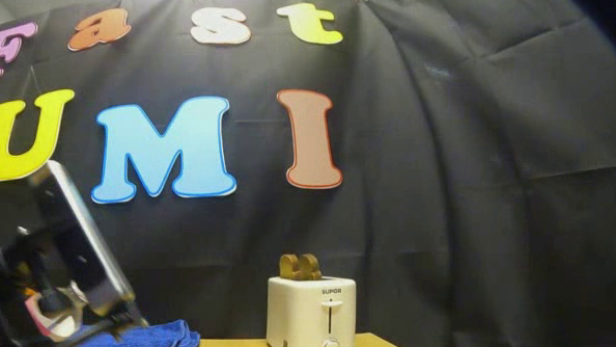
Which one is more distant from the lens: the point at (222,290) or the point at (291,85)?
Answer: The point at (291,85)
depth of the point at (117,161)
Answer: 70.5 cm
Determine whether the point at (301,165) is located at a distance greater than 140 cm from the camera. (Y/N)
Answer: N
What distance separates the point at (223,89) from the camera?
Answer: 86.3 cm
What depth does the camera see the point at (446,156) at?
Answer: 84.6 cm
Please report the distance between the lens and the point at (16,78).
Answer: 73.1 cm
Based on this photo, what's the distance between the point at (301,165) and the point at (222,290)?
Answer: 38.8 cm
